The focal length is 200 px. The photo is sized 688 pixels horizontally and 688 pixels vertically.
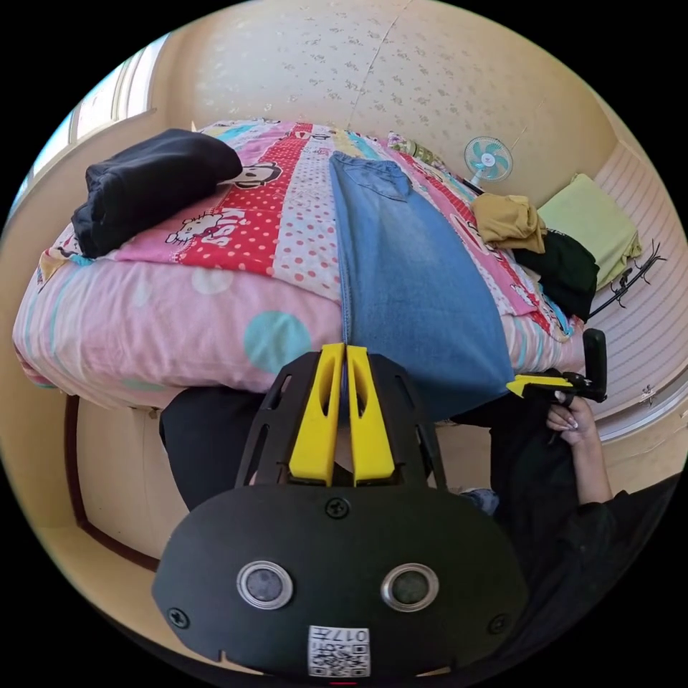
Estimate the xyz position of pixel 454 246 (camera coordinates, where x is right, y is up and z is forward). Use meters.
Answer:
(0.226, 0.223, 0.363)

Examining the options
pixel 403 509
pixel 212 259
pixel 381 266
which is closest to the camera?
pixel 403 509

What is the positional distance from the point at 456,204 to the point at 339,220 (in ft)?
2.53

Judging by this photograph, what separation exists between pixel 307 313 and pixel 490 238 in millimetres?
744

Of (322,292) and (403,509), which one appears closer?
(403,509)

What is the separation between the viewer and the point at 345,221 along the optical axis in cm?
29.1

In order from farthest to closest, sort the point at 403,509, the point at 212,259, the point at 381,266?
the point at 381,266 → the point at 212,259 → the point at 403,509

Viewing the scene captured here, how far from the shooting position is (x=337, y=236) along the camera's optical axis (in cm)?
29.1

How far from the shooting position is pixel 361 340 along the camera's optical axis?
23.0 cm

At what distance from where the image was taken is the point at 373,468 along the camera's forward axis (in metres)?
0.06

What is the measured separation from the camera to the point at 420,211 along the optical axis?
0.41 meters

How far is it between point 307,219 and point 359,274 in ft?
0.51

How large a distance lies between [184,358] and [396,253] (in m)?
0.33

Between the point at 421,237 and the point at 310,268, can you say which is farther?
the point at 421,237

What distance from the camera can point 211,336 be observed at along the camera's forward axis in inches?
7.80

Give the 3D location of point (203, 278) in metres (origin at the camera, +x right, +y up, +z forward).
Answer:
(-0.179, 0.090, 0.204)

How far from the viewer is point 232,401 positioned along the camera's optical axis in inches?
8.79

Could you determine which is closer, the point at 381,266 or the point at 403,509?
the point at 403,509

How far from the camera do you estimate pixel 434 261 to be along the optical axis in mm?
322

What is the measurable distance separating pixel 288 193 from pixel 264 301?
0.992 feet

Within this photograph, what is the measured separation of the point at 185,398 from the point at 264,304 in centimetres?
16.3

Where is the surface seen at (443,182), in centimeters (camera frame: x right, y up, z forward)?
(57.5, 101.8, 88.5)

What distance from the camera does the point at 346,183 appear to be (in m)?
0.37
